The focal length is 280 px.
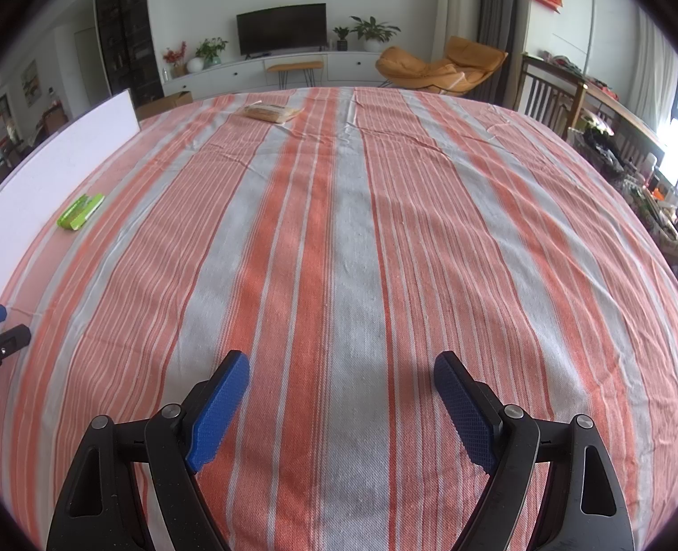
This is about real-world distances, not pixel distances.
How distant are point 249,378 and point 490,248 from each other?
0.528 ft

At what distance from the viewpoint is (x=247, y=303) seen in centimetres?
13.9

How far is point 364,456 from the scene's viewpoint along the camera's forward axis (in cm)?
9.2

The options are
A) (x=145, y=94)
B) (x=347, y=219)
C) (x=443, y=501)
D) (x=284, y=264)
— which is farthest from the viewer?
(x=145, y=94)

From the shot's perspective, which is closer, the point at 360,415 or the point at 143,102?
the point at 360,415

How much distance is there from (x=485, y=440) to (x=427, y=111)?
411 millimetres

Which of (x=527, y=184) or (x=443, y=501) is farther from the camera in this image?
(x=527, y=184)

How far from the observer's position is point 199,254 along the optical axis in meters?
0.163

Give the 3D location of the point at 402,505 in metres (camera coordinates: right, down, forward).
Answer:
(0.025, 0.089, 0.078)

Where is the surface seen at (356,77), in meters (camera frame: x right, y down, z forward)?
(0.165, -1.833, 2.070)

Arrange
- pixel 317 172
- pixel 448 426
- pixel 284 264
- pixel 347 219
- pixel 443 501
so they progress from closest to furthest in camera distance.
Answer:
pixel 443 501 < pixel 448 426 < pixel 284 264 < pixel 347 219 < pixel 317 172

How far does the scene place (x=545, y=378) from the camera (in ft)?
0.345

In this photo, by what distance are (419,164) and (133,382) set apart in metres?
0.269

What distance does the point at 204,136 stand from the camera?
0.300m

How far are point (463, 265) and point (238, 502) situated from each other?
6.69 inches

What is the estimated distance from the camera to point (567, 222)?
18.5 centimetres

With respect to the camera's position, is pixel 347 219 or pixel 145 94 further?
pixel 145 94

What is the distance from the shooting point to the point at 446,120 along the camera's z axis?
12.58 inches

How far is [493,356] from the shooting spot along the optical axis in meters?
0.117

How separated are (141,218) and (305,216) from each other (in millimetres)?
151

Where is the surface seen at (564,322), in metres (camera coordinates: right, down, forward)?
(0.137, 0.028, 0.125)

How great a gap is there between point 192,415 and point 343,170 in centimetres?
20.6

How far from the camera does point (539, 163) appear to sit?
257mm
